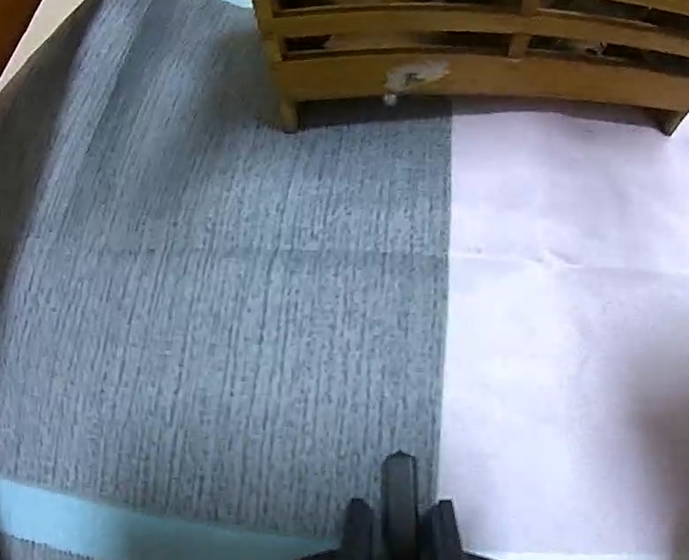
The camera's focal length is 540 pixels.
Please verify whether the lens is less than 3 inches from pixel <592, 385>. Write 1 for yes and 0 for no. 0
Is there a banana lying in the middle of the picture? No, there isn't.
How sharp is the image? The image is somewhat soft and grainy, without much crisp detail.
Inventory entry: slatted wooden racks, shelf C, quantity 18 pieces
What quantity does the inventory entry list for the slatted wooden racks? 18 pieces
Let me know the depth of pixel <682, 426>. I need it in inches. No need to be exact. Leave out the unit. 4
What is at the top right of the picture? It is a brown wooden slatted object, like a crate or rack, standing on short legs.
I'd like the distance from the camera to the point @ <220, 313>. I need it in inches. No need to be exact. Leave out the unit. 5
